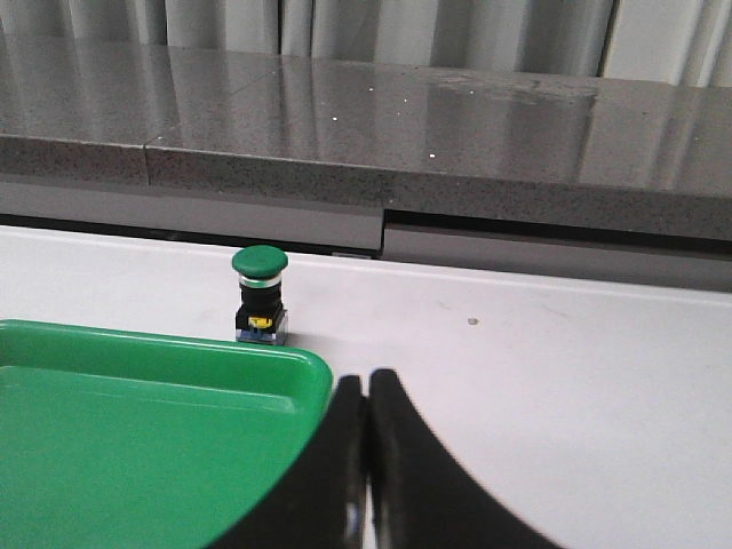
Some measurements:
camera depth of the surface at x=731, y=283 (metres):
0.531
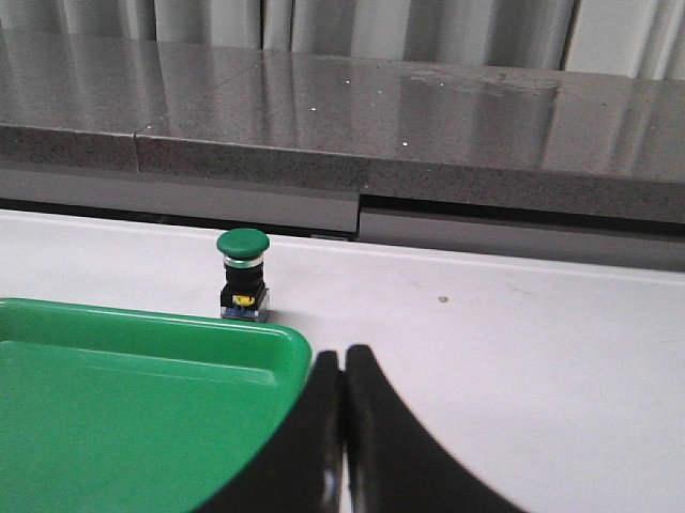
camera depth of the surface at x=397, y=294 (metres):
0.470
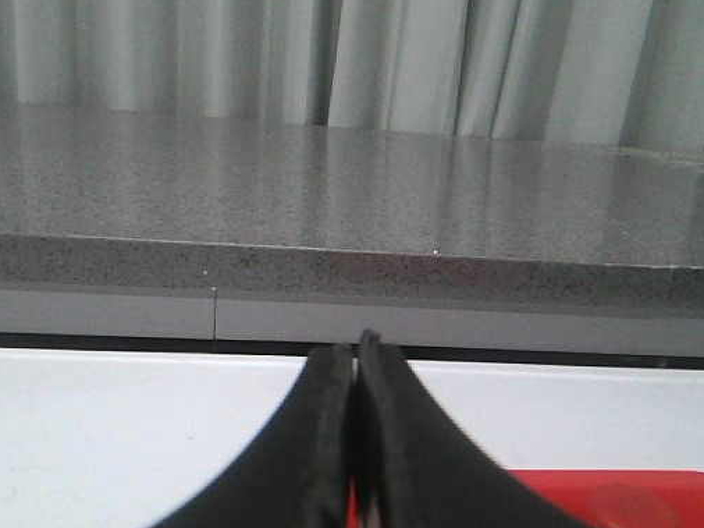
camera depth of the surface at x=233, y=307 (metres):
0.570
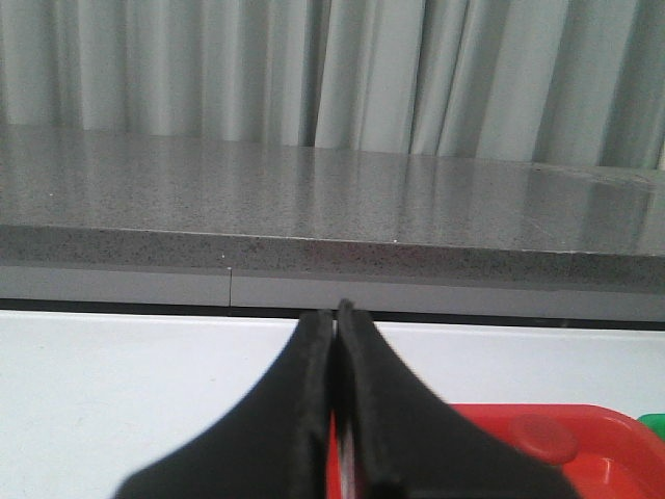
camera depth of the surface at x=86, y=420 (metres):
0.399
